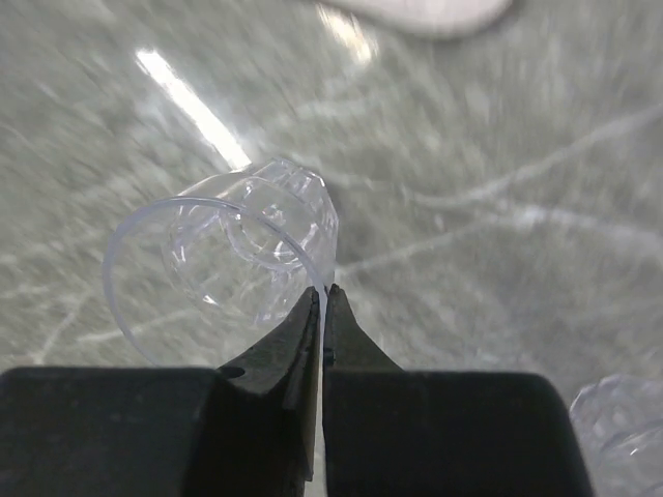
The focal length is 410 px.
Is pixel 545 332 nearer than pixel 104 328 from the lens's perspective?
Yes

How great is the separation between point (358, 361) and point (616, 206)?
0.783 ft

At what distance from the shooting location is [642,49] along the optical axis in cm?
22.0

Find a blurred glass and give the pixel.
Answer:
[622, 414]

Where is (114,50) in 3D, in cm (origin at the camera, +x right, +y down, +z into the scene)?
(-14.4, -12.6, 25.8)

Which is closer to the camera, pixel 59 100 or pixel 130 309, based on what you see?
pixel 59 100

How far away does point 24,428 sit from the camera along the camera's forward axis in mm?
31

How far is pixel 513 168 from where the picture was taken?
247 mm

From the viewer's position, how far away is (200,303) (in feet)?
1.00

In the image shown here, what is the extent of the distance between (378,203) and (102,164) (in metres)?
0.19

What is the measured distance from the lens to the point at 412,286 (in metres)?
0.28

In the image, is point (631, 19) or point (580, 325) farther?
point (580, 325)

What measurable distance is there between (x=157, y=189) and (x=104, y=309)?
4.42 inches

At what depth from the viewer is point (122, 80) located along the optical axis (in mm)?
263

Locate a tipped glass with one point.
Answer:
(238, 254)

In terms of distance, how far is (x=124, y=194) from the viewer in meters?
0.29

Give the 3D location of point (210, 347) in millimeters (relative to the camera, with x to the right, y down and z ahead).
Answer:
(-99, 78, 315)

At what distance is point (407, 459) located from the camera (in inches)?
1.16

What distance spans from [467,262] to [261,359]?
0.21m
